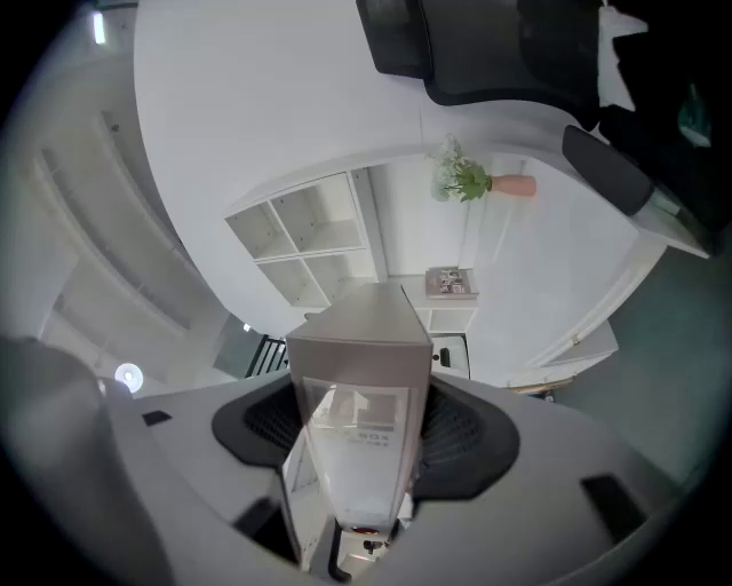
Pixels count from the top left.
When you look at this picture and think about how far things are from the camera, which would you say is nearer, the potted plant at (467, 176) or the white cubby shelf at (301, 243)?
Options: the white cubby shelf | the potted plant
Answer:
the potted plant
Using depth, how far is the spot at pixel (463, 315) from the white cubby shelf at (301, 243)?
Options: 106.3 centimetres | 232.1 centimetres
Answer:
106.3 centimetres
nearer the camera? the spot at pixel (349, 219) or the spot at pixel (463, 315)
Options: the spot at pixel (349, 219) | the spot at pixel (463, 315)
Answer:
the spot at pixel (349, 219)
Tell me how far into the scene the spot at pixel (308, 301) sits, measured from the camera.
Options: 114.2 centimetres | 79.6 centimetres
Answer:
114.2 centimetres
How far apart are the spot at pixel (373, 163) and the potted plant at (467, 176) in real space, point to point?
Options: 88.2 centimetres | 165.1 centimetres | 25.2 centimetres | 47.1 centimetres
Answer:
25.2 centimetres
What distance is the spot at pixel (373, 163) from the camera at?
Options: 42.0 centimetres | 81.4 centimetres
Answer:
42.0 centimetres
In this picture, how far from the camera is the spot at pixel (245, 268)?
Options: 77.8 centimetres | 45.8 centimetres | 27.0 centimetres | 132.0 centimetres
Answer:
132.0 centimetres
